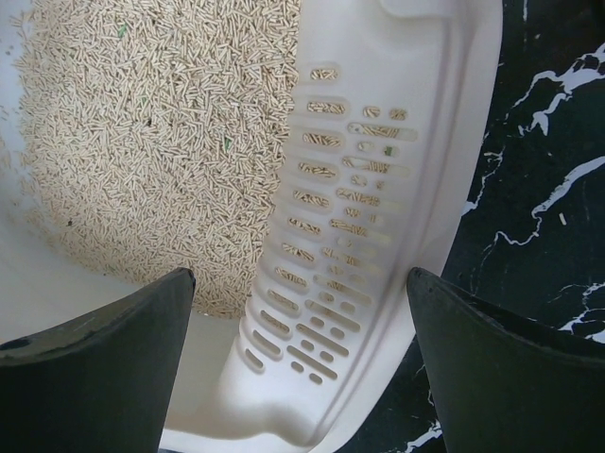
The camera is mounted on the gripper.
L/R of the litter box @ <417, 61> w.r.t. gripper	Right
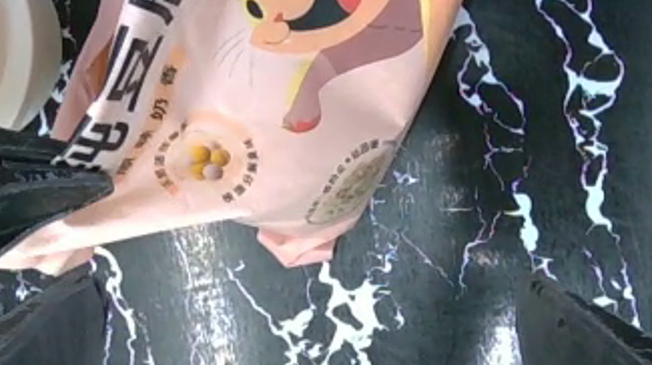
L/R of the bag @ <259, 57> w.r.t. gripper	Left
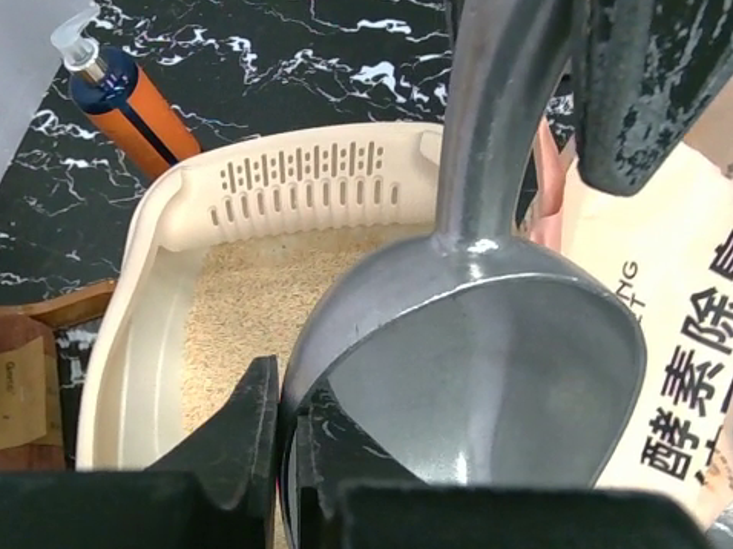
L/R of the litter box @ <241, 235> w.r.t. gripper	Left
